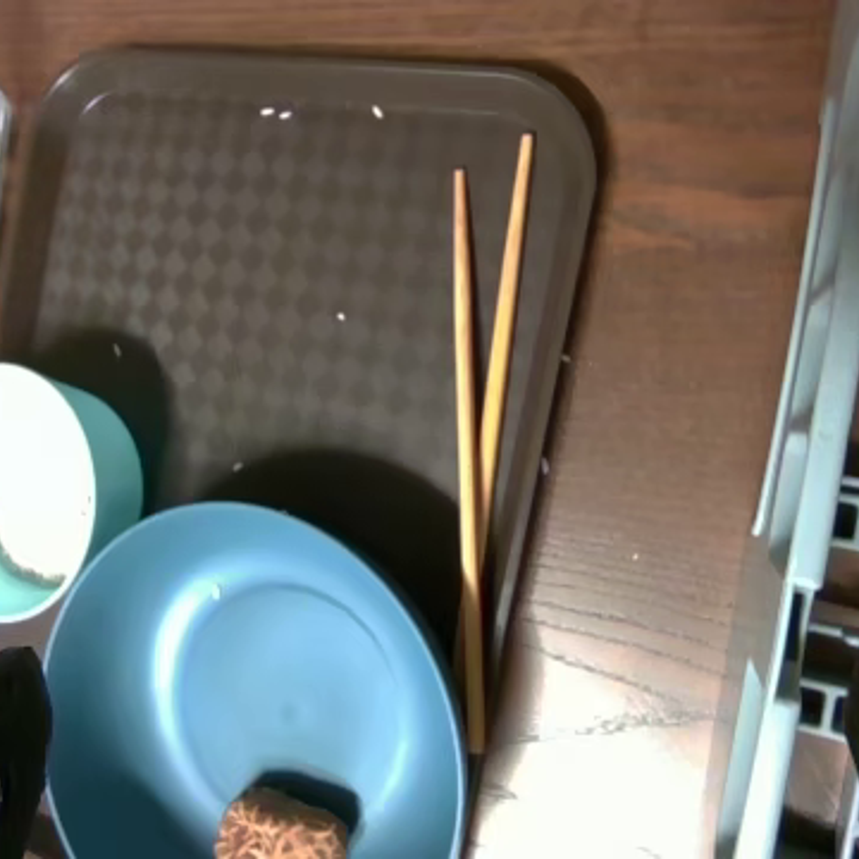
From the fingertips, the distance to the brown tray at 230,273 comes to 12 inches.
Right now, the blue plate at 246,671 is 12 inches from the gripper tips.
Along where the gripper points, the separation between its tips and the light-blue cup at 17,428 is 11 inches.
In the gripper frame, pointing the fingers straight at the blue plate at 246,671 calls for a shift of 4 inches to the left and 7 inches down.
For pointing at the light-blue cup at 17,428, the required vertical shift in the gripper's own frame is down.
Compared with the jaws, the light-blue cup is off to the left.
